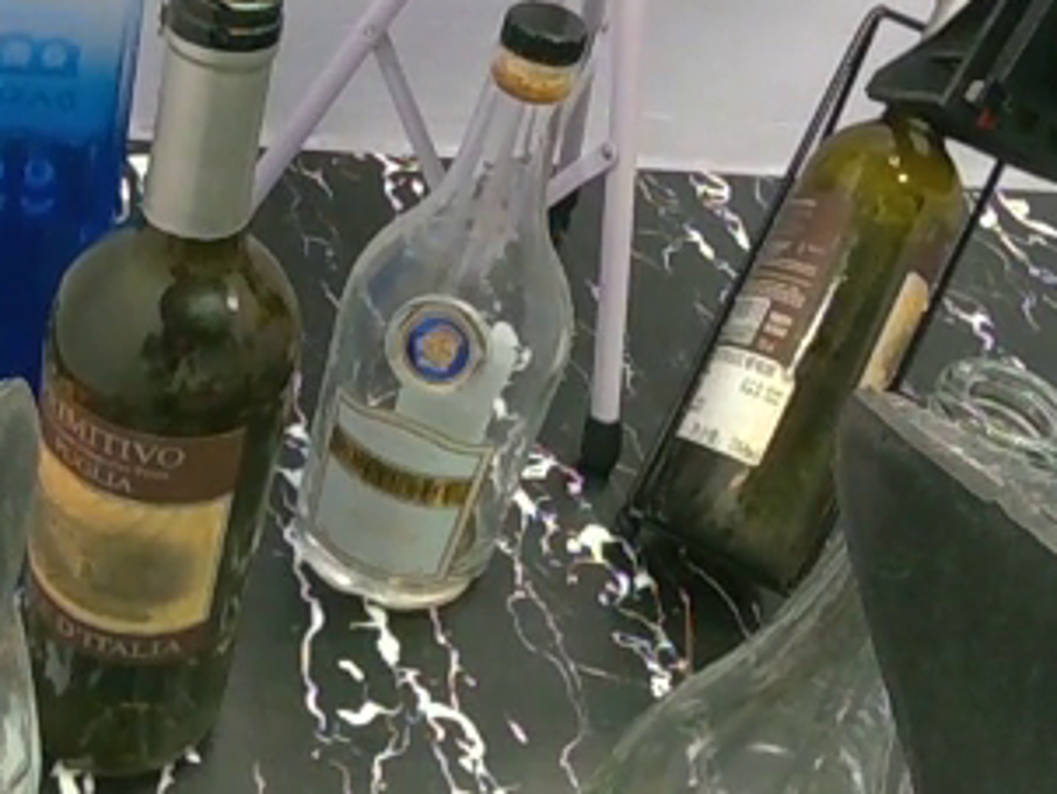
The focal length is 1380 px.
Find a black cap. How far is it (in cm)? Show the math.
Position in the image: (225, 5)
Edge pixels: (166, 6), (281, 6)
Size in pixels = 281 - 166 = 115 px
True size ~ 2.8 cm
Distance = focal length * true size / size in pixels = 1380 * 2.8 / 115 = 33.6 cm
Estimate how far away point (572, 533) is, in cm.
62.7
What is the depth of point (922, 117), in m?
0.60
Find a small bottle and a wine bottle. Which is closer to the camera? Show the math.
Small bottle: pixel (453, 337), depth ~ 48.7 cm
Wine bottle: pixel (824, 313), depth ~ 57.9 cm
Comparison: 48.7 < 57.9
Closer: small bottle
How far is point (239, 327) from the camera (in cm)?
38.3
